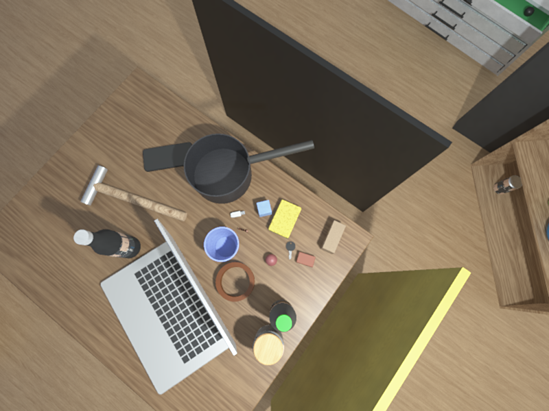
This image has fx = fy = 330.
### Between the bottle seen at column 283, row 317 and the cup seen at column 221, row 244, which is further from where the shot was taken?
the cup

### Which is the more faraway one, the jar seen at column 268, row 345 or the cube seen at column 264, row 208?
the cube

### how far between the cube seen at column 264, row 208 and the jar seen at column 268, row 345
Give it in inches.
13.4 inches

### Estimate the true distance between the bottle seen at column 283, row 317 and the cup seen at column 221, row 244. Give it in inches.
12.7 inches

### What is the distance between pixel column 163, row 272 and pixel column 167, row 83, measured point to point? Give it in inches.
52.4 inches

